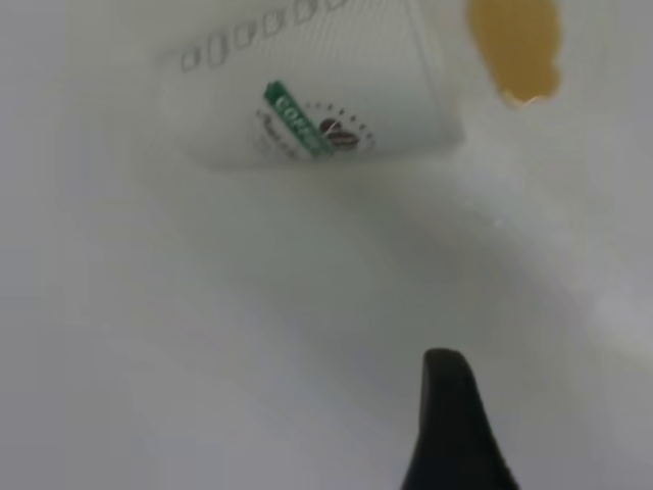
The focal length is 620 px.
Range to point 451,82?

31.9 centimeters.

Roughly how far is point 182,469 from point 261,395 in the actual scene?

approx 6.3 centimeters

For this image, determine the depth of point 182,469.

I'd say 34.9 centimeters.

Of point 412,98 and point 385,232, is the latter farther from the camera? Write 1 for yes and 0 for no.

1

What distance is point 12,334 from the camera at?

It's 36.0 centimeters away.

